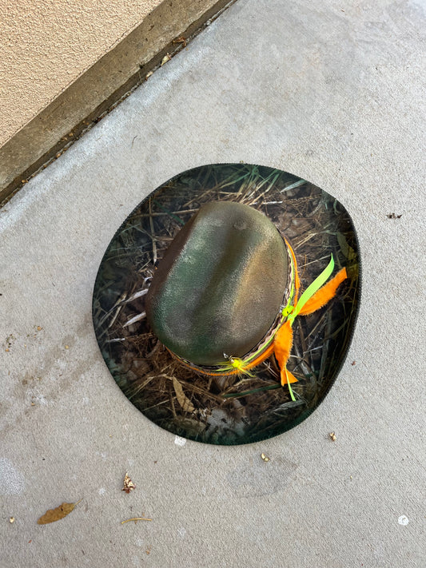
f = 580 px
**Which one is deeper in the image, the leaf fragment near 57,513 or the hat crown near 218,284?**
the leaf fragment

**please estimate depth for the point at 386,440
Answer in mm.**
870 mm

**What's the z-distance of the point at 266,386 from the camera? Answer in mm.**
755 mm

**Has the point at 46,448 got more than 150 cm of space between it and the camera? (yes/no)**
no

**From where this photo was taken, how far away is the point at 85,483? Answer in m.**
0.880 m

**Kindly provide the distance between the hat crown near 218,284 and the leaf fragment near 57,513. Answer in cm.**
48.5 cm

